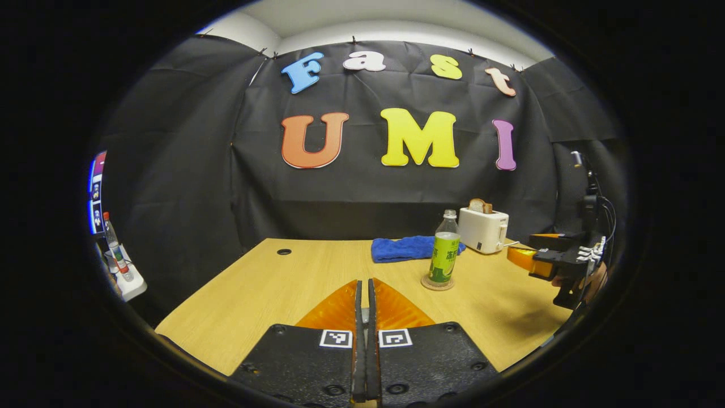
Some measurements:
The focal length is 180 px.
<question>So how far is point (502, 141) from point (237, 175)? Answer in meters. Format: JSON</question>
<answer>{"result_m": 1.263}</answer>
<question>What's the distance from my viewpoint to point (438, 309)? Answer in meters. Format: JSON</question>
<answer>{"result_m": 0.287}</answer>
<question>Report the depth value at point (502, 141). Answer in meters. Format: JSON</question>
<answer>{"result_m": 0.611}</answer>
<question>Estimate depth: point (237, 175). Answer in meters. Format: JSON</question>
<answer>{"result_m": 0.693}</answer>
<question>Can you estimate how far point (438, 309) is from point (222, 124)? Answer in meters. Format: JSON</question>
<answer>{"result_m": 1.094}</answer>
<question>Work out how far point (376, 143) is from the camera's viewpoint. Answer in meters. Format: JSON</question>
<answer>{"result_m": 0.703}</answer>
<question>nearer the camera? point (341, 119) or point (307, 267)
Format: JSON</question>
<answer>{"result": "point (307, 267)"}</answer>
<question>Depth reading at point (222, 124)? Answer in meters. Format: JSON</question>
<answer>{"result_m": 0.576}</answer>
